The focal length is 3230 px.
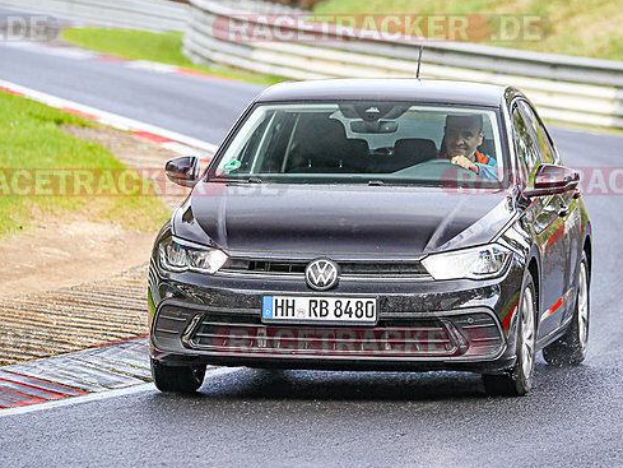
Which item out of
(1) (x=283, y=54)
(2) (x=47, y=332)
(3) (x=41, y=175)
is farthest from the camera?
(1) (x=283, y=54)

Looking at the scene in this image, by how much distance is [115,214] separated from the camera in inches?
1181

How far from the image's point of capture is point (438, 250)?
1604cm

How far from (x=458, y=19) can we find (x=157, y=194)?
44.8m

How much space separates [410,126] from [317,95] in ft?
2.01

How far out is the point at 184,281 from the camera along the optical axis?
16.2m

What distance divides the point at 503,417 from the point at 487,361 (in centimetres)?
29

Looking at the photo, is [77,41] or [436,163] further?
[77,41]

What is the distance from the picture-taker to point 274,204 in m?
16.9

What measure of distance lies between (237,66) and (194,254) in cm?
4407

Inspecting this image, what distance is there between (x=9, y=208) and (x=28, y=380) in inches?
429

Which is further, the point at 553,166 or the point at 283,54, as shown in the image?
the point at 283,54

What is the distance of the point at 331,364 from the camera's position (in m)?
15.9

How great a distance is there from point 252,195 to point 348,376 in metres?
1.52

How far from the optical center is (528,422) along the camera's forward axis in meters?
16.0

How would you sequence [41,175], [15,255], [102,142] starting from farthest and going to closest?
[102,142]
[41,175]
[15,255]

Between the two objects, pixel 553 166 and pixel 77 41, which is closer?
pixel 553 166

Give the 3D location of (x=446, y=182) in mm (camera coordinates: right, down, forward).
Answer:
(743, -280, 17769)

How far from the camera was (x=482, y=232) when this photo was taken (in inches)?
647

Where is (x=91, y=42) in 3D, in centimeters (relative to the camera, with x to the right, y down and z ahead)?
(-460, -399, 6758)

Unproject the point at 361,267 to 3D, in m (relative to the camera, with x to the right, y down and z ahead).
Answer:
(0.24, 0.16, 15.85)

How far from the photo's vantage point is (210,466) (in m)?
13.9

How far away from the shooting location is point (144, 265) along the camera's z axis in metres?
26.0
